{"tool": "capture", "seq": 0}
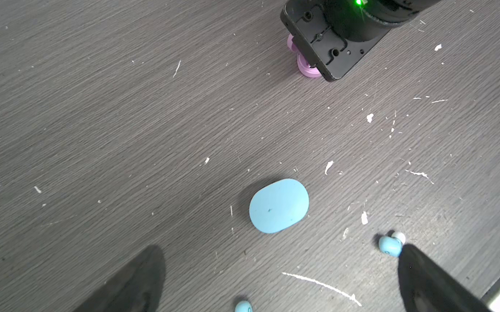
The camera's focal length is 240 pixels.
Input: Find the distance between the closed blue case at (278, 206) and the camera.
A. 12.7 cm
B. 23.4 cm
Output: B
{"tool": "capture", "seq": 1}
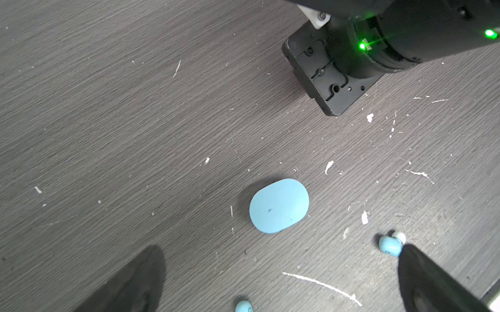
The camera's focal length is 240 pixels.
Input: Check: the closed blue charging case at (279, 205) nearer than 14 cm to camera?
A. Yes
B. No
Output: B
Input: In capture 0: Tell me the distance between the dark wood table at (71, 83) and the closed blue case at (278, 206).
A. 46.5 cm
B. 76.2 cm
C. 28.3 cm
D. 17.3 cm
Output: C
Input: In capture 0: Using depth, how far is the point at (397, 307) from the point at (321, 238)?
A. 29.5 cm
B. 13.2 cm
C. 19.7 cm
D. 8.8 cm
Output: D
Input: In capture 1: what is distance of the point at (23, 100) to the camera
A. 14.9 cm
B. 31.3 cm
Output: B
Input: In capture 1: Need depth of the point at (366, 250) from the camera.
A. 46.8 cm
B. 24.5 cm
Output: B
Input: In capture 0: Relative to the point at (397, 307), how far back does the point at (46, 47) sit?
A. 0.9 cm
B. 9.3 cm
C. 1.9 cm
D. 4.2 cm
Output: B
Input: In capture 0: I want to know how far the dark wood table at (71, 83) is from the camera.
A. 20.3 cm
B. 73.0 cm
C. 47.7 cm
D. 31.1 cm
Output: D
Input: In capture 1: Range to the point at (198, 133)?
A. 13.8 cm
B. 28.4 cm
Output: B
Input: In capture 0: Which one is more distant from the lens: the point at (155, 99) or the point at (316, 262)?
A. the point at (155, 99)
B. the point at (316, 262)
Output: A
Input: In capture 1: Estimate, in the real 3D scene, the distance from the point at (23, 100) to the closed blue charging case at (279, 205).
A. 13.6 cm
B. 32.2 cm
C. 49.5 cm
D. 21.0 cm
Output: B
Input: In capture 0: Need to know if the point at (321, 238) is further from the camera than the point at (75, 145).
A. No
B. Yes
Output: A
